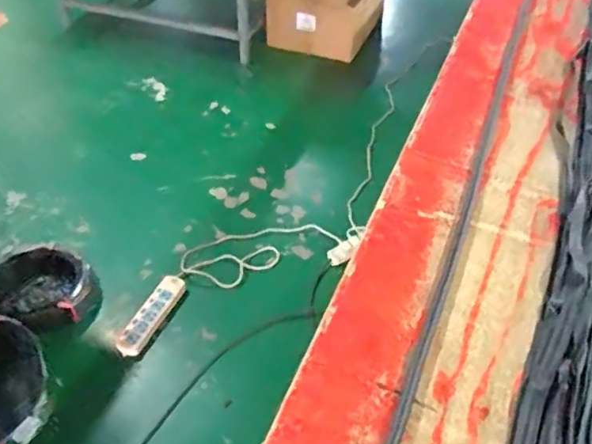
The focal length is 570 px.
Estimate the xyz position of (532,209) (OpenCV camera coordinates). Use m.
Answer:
(0.444, -0.023, 1.044)

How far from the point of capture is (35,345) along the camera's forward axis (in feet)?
5.57

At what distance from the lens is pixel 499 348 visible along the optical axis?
82.4 centimetres

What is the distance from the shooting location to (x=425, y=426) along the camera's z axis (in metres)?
0.74

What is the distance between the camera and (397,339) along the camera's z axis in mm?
843

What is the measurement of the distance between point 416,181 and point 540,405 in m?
0.49

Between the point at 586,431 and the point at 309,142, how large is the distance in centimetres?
183.2

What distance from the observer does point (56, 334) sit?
1.75 metres

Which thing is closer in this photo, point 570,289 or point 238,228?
point 570,289

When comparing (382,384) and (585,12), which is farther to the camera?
(585,12)

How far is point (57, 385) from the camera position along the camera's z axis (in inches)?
63.36

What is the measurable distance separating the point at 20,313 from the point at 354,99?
1.61 meters

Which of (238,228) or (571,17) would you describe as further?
(238,228)

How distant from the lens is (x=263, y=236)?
80.28 inches

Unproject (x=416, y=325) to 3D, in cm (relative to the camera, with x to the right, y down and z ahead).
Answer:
(18.7, 16.0, 85.9)

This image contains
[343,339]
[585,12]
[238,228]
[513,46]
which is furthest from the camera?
[238,228]

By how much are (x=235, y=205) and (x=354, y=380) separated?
4.747 feet

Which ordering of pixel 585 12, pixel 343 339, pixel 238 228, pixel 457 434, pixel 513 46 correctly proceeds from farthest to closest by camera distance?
pixel 238 228
pixel 585 12
pixel 513 46
pixel 343 339
pixel 457 434

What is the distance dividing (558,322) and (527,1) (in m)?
1.23

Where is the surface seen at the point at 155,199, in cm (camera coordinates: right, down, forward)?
(-53.0, -8.3, 222.6)

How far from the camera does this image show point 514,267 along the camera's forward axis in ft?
3.08

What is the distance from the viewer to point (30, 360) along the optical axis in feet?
5.44

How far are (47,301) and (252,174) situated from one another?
2.820 ft
